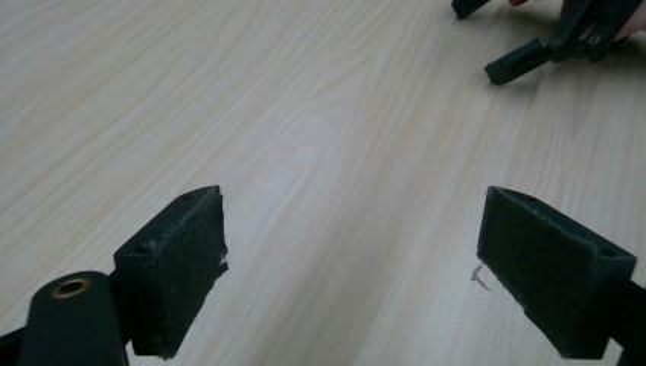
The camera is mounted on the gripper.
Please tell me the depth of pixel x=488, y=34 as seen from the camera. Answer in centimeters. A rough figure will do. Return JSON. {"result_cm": 31}
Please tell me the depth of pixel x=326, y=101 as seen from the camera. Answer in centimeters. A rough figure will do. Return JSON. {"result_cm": 26}
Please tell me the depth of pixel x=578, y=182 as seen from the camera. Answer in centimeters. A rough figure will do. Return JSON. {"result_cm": 23}
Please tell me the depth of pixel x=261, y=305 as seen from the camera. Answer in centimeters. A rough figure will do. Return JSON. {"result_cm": 18}
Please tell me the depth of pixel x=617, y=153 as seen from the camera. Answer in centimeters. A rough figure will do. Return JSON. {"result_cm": 25}
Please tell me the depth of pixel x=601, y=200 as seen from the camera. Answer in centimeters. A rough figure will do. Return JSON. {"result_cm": 23}
